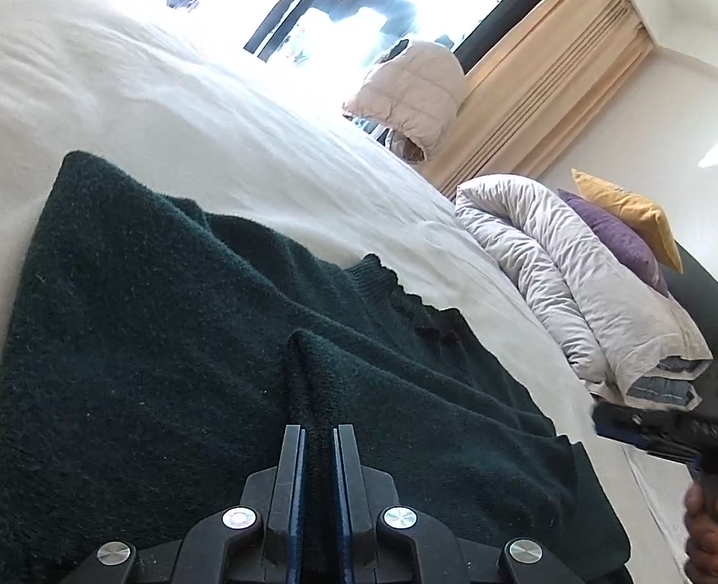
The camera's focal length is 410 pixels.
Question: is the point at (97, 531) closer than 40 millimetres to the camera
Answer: no

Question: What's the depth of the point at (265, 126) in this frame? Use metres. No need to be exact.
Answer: about 0.47 metres

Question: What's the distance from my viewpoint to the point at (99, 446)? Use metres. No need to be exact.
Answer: about 0.08 metres

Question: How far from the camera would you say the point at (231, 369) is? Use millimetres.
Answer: about 133 millimetres

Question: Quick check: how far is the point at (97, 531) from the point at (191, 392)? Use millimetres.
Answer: about 54 millimetres

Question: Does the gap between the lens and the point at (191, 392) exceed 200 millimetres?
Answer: no

